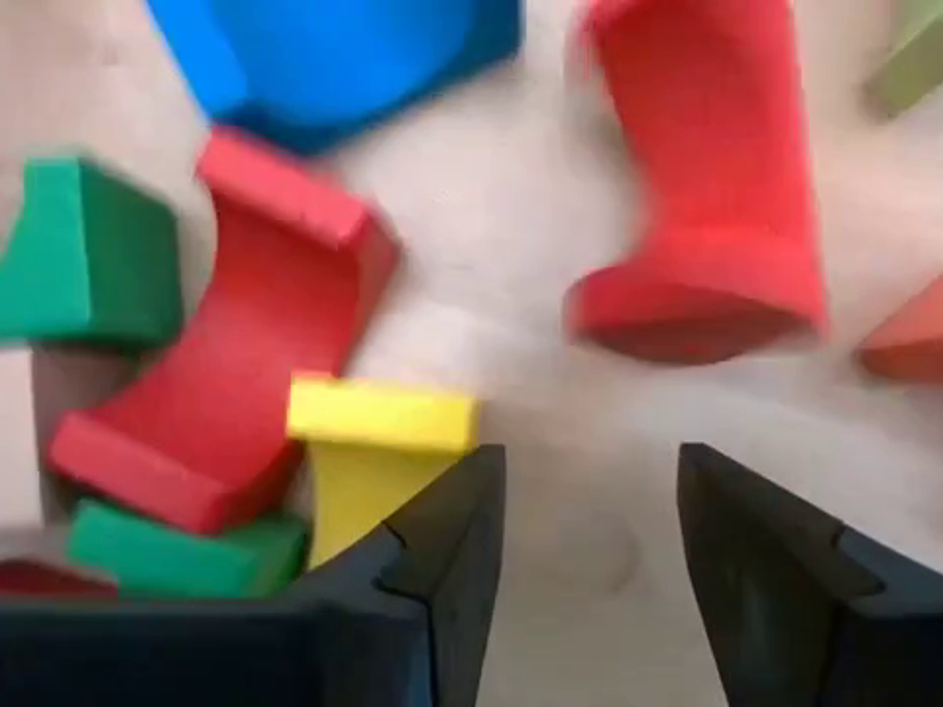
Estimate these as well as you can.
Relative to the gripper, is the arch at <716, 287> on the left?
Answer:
No.
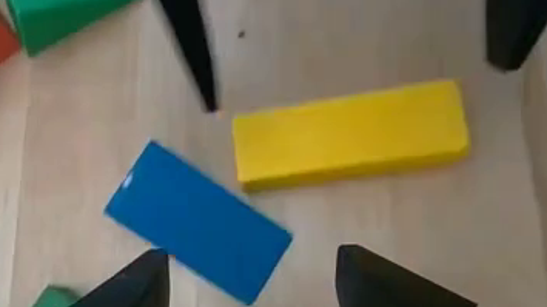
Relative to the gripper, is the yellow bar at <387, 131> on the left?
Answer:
No.
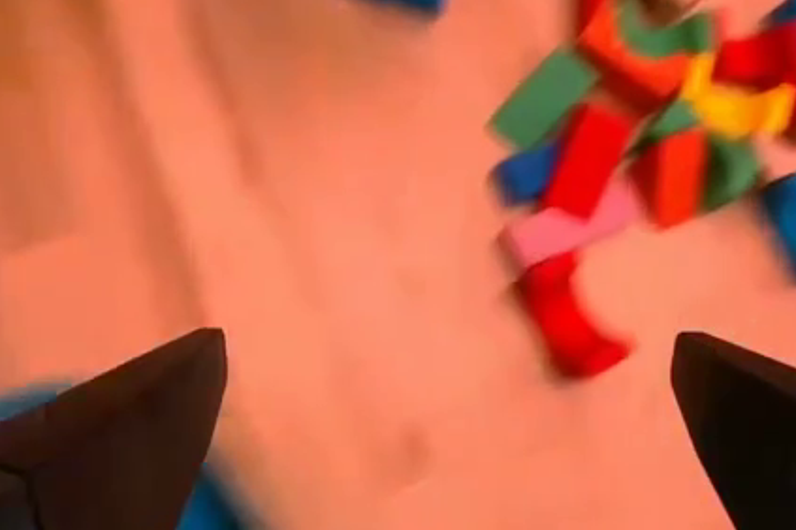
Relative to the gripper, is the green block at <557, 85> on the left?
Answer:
No.
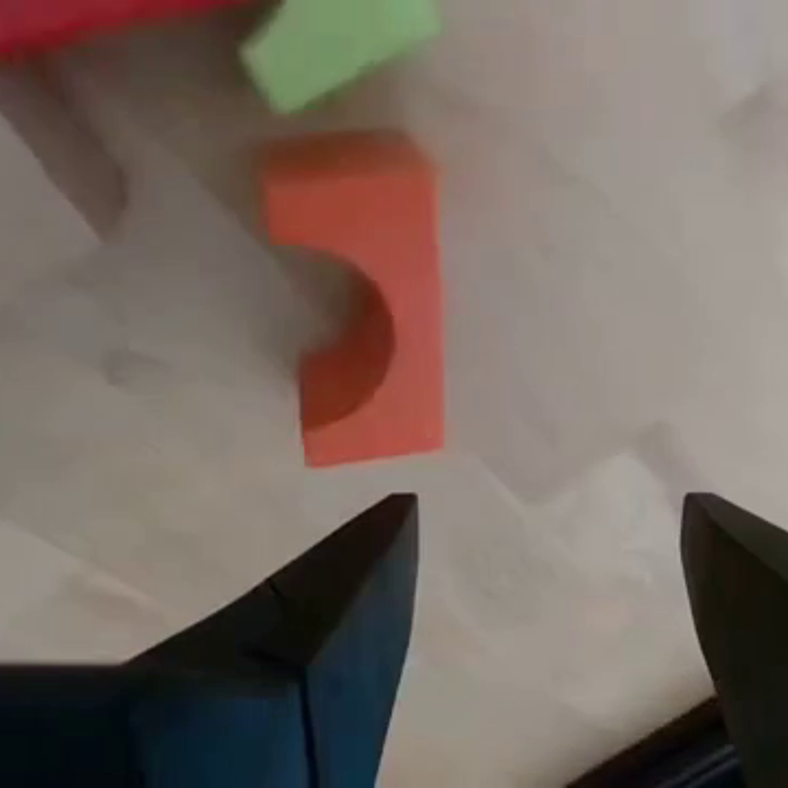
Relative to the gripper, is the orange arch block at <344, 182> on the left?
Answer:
Yes.
